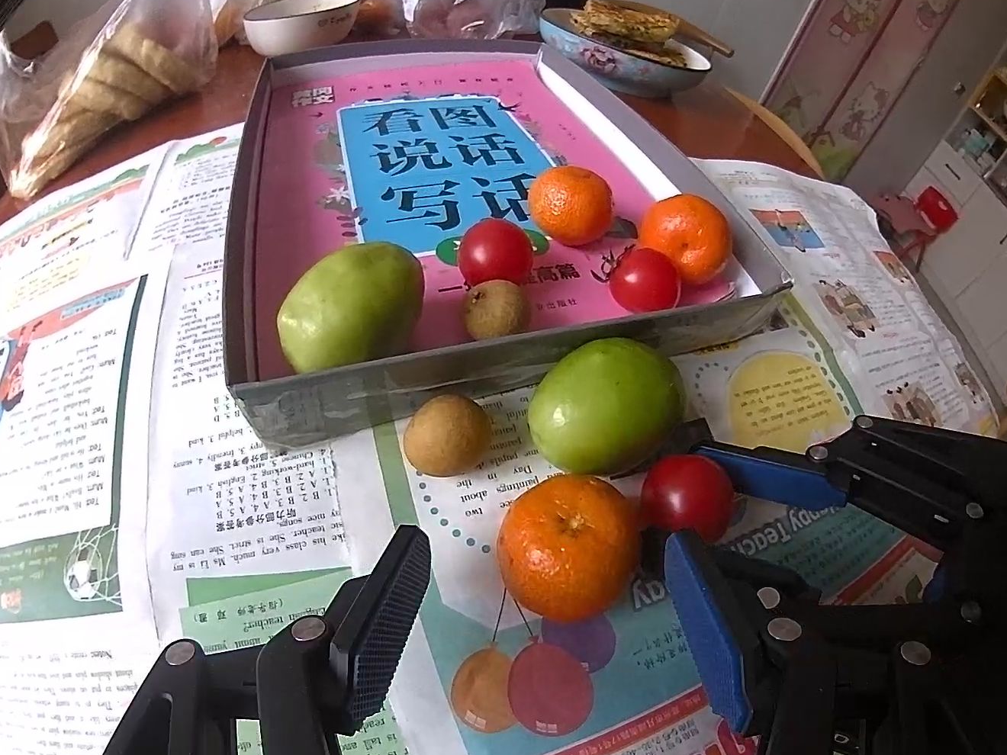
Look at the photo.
Edge to edge, the brown fruit near (x=448, y=433) spans 0.9 inches.
The range from the camera to the tomato near (x=686, y=492) is 5.5 inches.
